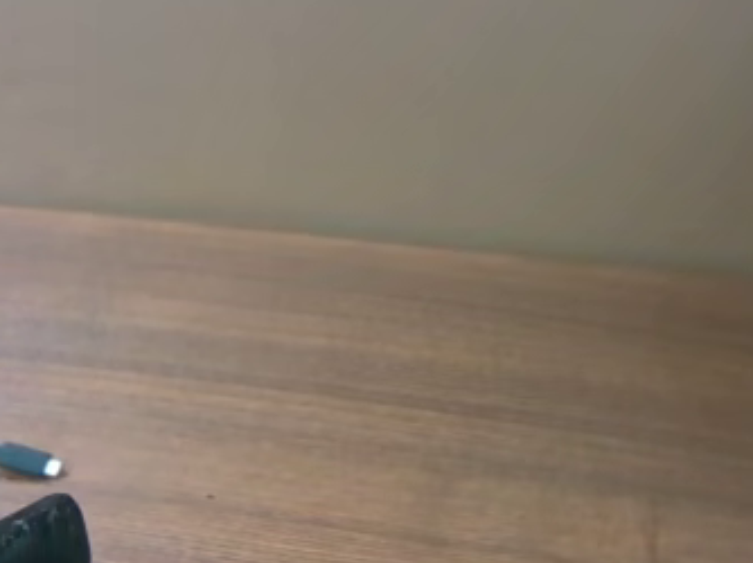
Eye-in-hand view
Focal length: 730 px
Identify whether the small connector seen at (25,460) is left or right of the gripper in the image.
Should be left.

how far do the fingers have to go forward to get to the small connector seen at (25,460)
Around 21.5 centimetres to go.

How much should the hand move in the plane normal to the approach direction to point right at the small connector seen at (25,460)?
Go 21.1 centimetres left and 16.7 centimetres down.

